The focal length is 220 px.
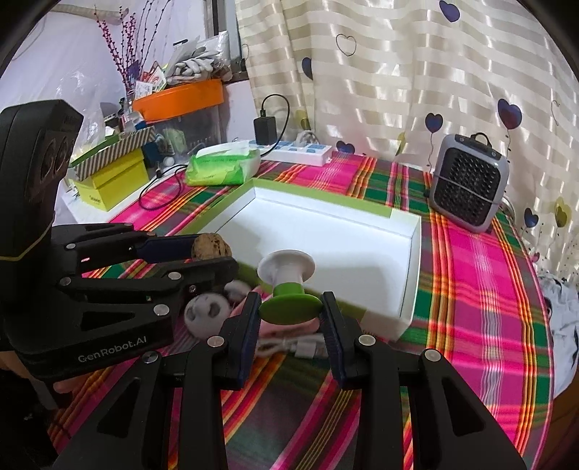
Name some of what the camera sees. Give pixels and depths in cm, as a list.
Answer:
- green-and-white spool (288, 286): 11.3 cm

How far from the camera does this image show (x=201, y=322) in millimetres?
171

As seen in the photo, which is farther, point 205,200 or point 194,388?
point 205,200

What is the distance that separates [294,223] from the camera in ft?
0.95

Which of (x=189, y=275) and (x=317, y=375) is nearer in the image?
(x=189, y=275)

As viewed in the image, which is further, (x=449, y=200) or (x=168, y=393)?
(x=449, y=200)

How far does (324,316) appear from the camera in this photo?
0.330 ft

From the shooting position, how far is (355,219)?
0.925ft

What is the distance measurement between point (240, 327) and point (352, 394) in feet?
0.37

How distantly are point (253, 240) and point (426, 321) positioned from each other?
0.696 ft

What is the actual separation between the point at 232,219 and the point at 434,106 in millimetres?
434

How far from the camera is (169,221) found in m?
0.32

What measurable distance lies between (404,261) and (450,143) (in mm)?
191

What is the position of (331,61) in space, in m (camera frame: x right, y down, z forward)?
(0.089, -0.372, 0.339)

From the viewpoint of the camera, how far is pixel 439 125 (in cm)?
32.9

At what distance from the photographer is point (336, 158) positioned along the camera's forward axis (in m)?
0.47

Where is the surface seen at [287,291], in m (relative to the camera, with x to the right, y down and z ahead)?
(0.000, 0.025, 0.110)

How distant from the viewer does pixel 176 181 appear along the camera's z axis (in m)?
0.43
